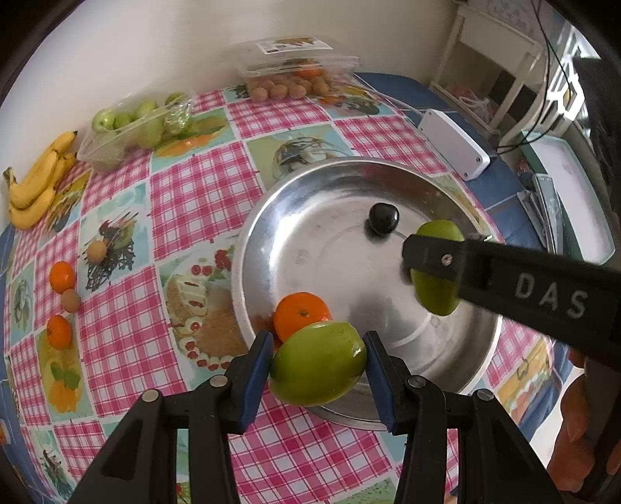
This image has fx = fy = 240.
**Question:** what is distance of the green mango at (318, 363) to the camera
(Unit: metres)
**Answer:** Somewhere near 0.097 metres.

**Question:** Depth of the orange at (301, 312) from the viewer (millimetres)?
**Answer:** Looks like 153 millimetres.

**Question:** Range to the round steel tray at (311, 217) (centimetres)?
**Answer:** Roughly 21.6 centimetres.

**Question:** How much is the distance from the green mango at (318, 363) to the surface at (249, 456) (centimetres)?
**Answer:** The distance is about 12.3 centimetres.

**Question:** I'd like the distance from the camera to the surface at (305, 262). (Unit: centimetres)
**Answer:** Depth: 20.2 centimetres.

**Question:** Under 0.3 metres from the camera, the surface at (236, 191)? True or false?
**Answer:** True

